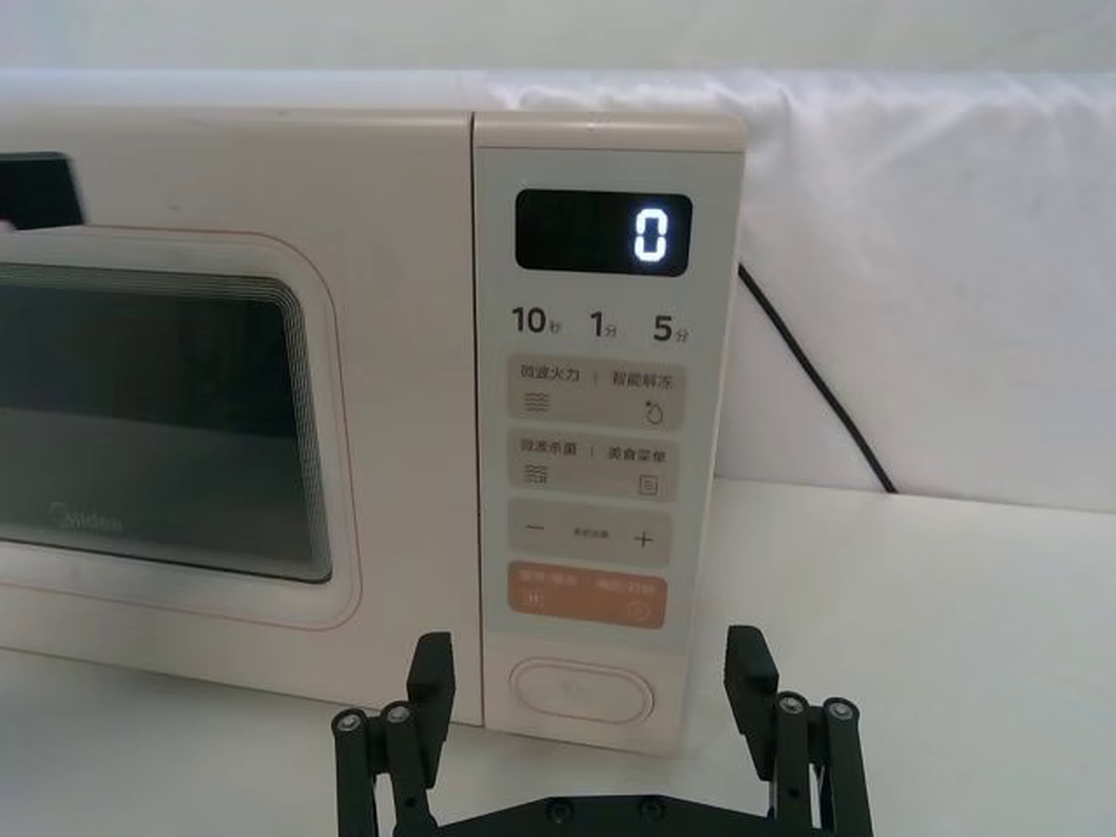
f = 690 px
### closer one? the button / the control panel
The control panel.

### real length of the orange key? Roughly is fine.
0.06 metres.

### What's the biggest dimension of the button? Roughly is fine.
0.06 metres.

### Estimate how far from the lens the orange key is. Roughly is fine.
0.25 metres.

